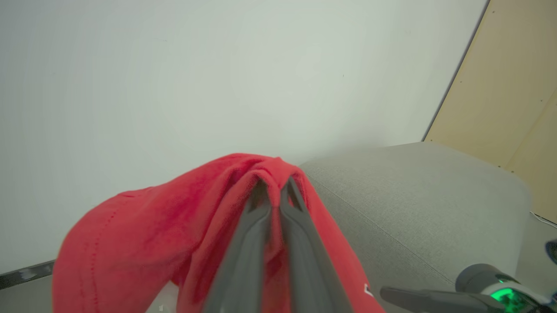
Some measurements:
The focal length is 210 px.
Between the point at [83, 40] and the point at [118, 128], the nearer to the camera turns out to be the point at [83, 40].
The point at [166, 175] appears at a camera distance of 635 mm.
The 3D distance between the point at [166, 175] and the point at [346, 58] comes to 777 mm.
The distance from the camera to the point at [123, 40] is 444 mm.
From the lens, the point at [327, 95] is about 879 mm away.
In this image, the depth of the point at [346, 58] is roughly 842 mm.
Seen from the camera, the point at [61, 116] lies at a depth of 438 mm.
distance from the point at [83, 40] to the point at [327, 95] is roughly 761 mm
